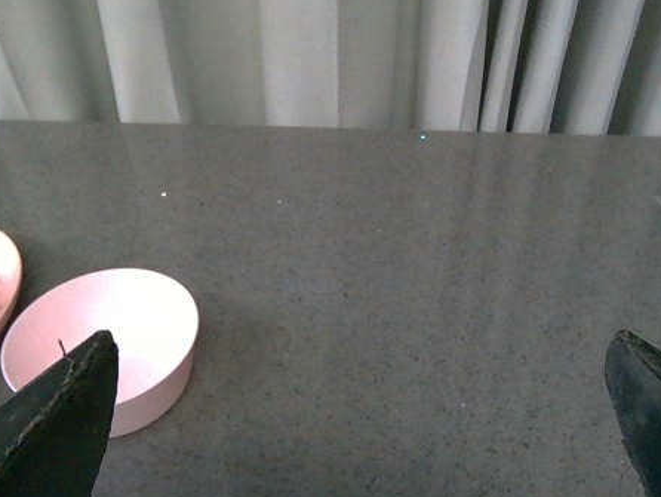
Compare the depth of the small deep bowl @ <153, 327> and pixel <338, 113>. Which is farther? Pixel <338, 113> is further away.
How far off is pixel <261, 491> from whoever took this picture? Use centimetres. Roughly 33.4 cm.
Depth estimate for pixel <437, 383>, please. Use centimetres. 39.7 cm or so.
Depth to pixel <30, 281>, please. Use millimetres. Somewhere near 474 mm.
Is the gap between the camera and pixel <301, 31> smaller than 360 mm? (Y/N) N
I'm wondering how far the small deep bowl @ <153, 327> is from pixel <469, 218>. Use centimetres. I get 30.3 cm.
